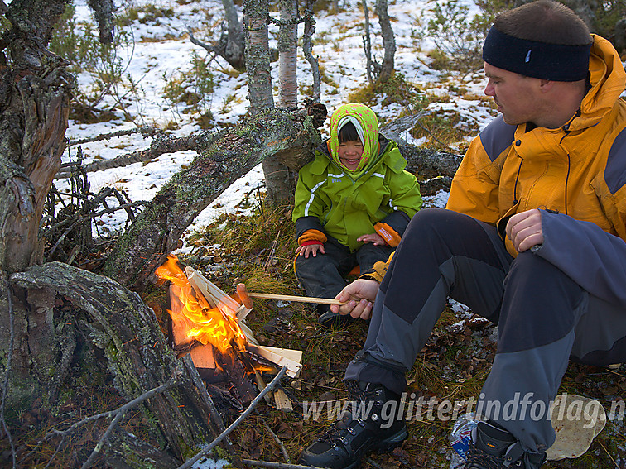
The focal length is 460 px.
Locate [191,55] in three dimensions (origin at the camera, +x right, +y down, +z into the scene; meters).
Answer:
(-2.65, -3.91, 10.14)

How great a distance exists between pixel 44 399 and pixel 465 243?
2.33 meters

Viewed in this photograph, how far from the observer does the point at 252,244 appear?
4176 millimetres

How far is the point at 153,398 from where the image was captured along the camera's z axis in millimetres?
2160

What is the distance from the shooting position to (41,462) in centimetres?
218

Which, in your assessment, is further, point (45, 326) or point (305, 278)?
point (305, 278)

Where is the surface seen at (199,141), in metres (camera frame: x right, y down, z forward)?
(-0.79, -0.66, 3.26)

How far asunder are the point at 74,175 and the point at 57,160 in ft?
2.78

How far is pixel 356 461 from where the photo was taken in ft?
7.51

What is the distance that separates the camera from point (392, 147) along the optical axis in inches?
149

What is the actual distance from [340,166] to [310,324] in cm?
128

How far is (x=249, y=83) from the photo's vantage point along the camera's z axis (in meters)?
4.20

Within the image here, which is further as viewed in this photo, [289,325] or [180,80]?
[180,80]

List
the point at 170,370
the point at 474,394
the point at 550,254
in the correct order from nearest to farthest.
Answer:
the point at 550,254, the point at 170,370, the point at 474,394

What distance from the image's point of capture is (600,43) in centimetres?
214

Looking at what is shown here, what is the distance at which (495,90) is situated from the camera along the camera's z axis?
2371 mm

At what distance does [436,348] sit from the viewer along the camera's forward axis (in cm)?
308

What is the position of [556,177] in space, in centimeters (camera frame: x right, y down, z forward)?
(127, -30, 236)

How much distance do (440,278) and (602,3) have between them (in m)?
11.2

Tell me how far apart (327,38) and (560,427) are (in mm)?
11354

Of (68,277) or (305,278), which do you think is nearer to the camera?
(68,277)

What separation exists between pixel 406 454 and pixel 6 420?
2.04 meters

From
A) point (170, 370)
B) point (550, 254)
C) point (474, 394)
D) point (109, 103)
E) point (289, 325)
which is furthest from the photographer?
point (109, 103)
